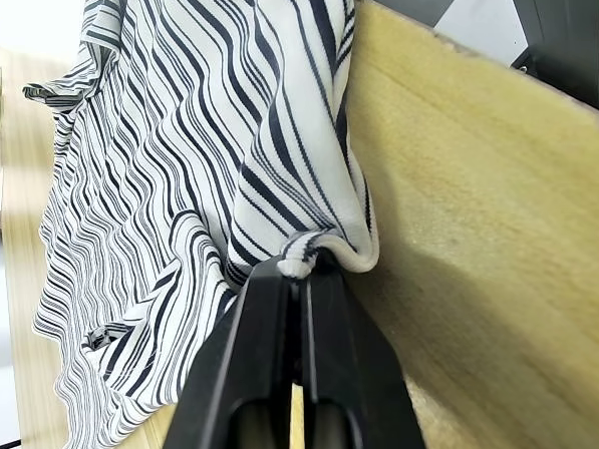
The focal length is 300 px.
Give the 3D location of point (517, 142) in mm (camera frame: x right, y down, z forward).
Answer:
(46, -17, 65)

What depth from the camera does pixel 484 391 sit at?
0.07 meters

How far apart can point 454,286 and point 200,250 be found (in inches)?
3.51

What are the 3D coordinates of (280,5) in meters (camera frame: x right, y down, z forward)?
(-0.005, -0.064, 0.094)

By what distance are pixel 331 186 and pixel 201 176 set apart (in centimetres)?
7.2

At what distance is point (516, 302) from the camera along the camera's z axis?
0.06 m

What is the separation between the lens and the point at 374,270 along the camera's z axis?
0.08 m

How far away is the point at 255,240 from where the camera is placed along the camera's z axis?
9.9cm

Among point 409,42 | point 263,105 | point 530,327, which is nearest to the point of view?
point 530,327

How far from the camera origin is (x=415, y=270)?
7.8cm

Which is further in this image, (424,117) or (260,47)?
(260,47)

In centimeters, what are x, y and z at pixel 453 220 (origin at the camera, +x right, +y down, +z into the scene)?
(3.8, -0.1, 7.4)

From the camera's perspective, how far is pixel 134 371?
149mm

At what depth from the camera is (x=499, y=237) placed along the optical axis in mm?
67

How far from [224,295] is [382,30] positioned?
95 millimetres

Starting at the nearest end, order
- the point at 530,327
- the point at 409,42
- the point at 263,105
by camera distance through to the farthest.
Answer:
the point at 530,327 < the point at 409,42 < the point at 263,105

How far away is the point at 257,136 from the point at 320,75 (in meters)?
0.03

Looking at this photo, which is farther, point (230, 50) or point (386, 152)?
point (230, 50)

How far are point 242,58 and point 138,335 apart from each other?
136mm

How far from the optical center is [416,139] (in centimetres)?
8.1

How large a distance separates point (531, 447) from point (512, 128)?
0.07 meters

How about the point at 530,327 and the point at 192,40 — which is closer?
the point at 530,327

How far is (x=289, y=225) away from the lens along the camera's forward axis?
0.294ft
